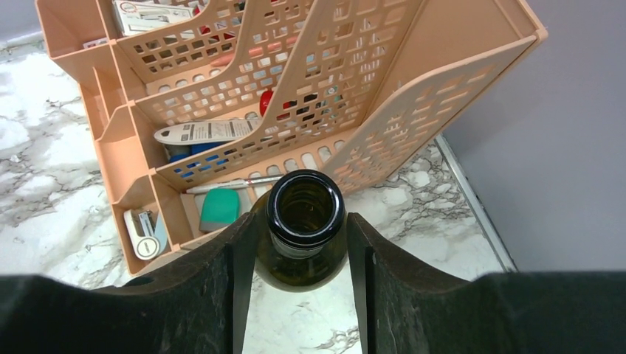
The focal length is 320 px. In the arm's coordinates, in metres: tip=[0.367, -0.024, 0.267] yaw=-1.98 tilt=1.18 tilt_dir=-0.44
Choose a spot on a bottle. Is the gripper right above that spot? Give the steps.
Bottle: at (298, 210)
Spot straight below the gripper: (303, 219)
Error right in the picture ≈ -0.003 m
Error up in the picture ≈ 0.001 m
Picture right, in the arm's axes = (cos(yaw), sin(yaw)) = (cos(-1.98), sin(-1.98)) = (-0.398, -0.917)
Picture up, in the arm's axes = (-sin(yaw), cos(yaw)) = (0.917, -0.398)
Move = error right × picture right + error up × picture up = -0.003 × (-0.398, -0.917) + 0.001 × (0.917, -0.398) = (0.002, 0.002) m
Goal = tip + move = (0.367, -0.024) + (0.002, 0.002) = (0.369, -0.022) m
Length of the move = √(0.002² + 0.002²) = 0.003 m
Lined up (within 0.02 m)? 0.003 < 0.02, so yes
